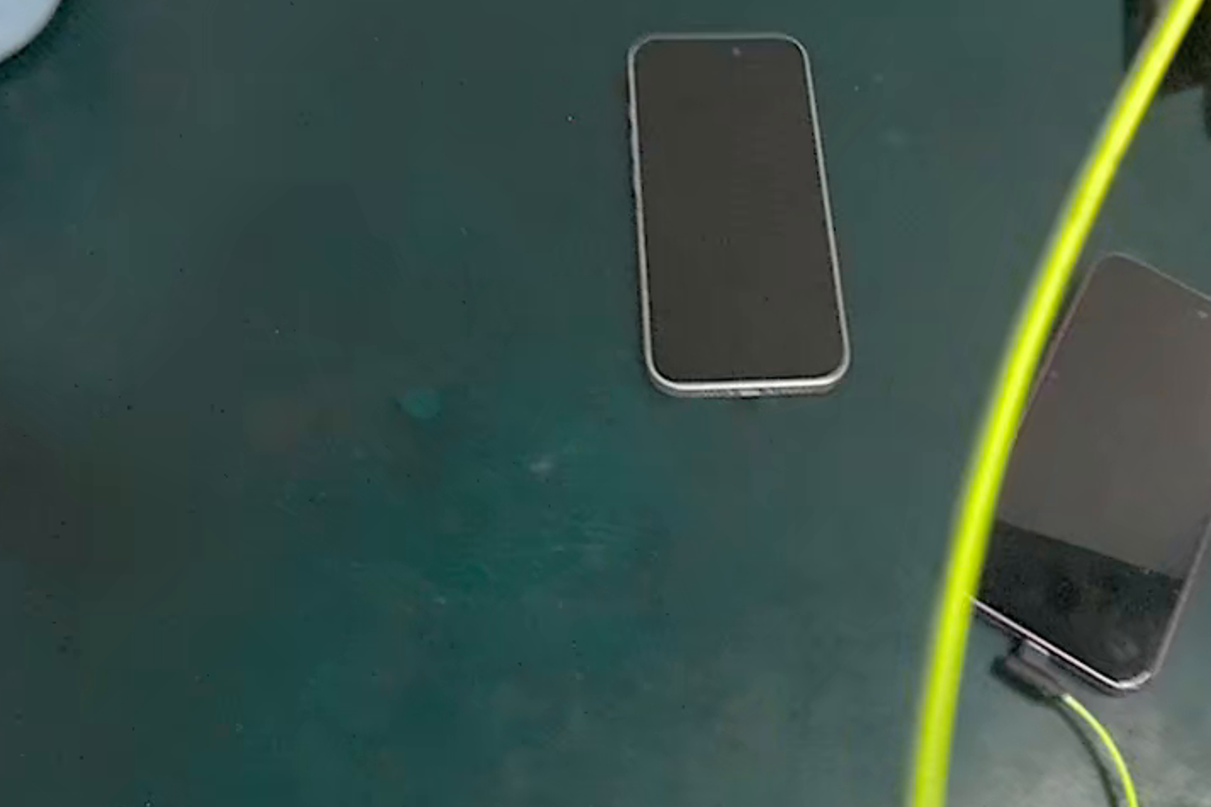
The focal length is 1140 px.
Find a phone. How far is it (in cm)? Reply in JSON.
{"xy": [726, 123], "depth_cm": 44.5}
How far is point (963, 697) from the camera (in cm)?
35.7
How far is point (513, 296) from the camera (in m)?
0.403
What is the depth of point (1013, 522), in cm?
37.8
